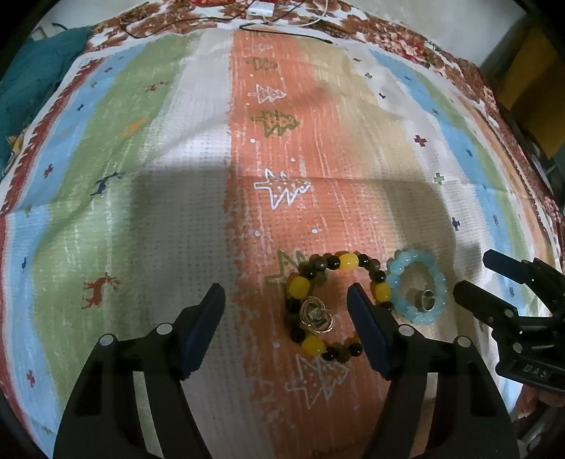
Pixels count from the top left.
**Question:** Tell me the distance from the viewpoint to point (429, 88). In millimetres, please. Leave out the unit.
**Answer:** 358

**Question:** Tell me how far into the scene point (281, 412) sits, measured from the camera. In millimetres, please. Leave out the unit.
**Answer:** 100

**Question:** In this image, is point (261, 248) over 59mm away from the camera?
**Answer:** Yes

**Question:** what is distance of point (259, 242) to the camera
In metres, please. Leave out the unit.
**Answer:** 0.143

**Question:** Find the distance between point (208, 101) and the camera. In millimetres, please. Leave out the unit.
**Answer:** 185

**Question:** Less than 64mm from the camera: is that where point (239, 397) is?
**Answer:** No

